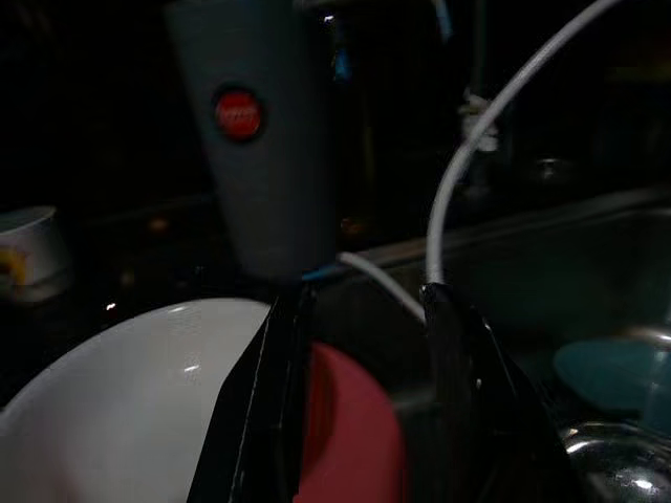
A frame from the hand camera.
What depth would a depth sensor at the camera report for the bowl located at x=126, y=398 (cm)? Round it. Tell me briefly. Close to 25 cm.
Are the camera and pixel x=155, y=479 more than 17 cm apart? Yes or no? Yes
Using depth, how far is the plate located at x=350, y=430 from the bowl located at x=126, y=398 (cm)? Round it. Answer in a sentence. It comes to 14 cm.
